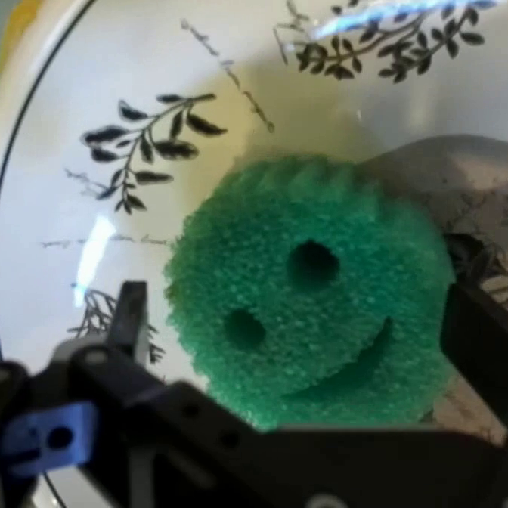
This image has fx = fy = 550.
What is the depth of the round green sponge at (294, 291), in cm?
17.3
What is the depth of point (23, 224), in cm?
20.4
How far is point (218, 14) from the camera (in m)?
0.170
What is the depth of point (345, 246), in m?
0.160
